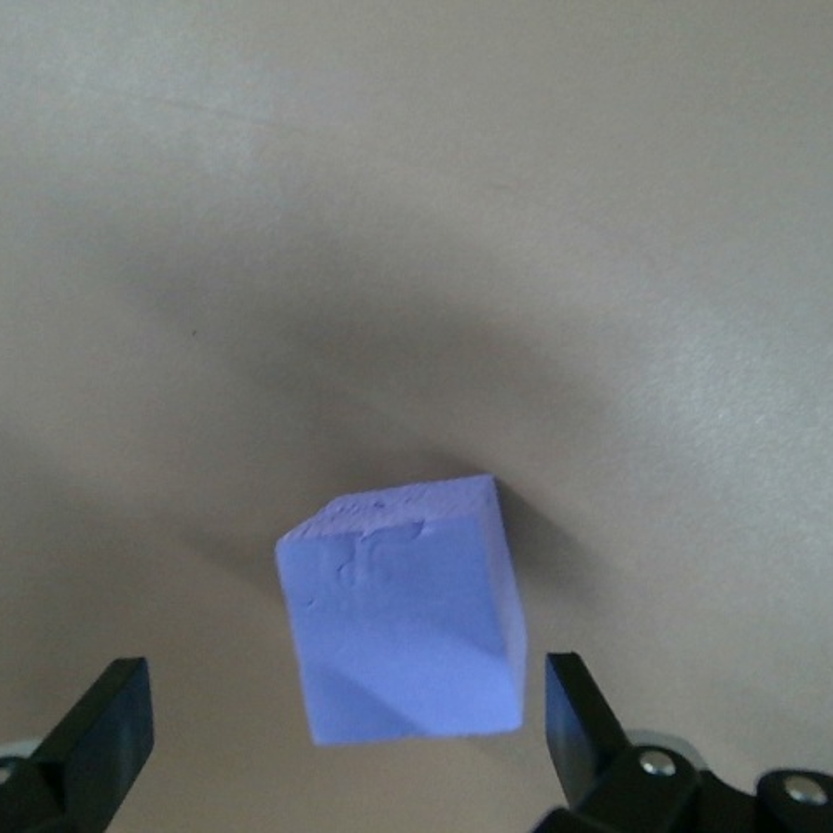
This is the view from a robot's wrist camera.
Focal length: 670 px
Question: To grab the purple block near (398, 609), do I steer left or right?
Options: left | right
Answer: right

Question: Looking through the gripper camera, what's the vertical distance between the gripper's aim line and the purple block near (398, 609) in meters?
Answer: 0.009 meters up.

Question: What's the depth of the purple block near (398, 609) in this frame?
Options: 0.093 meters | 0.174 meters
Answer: 0.174 meters

